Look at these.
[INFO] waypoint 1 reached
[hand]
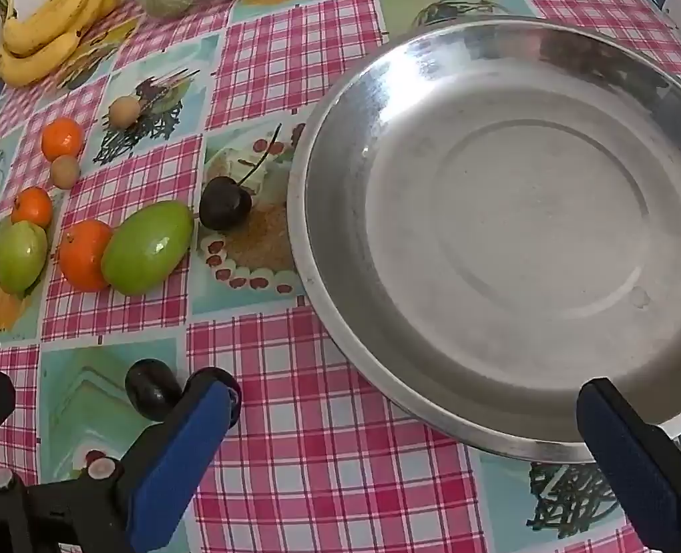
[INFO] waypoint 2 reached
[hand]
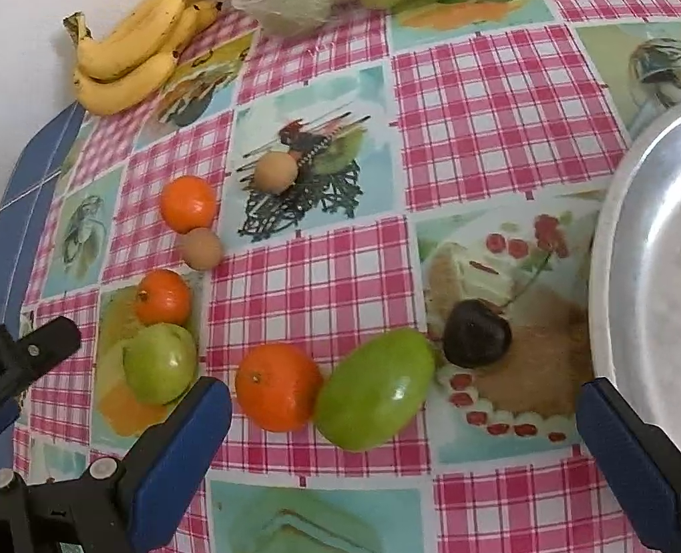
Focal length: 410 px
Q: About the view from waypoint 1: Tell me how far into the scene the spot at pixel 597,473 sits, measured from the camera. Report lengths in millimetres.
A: 129
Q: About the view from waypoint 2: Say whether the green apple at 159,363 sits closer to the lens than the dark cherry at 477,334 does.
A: No
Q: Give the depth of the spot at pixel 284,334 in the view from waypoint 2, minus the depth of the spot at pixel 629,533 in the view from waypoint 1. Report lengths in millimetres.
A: 96
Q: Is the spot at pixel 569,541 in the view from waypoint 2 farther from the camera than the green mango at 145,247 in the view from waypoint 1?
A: No
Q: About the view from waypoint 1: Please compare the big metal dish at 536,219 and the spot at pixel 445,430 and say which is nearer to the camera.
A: spot at pixel 445,430
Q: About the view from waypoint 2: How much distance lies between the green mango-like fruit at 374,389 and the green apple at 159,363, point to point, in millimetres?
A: 120
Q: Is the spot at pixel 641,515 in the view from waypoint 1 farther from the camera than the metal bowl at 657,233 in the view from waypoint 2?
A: No
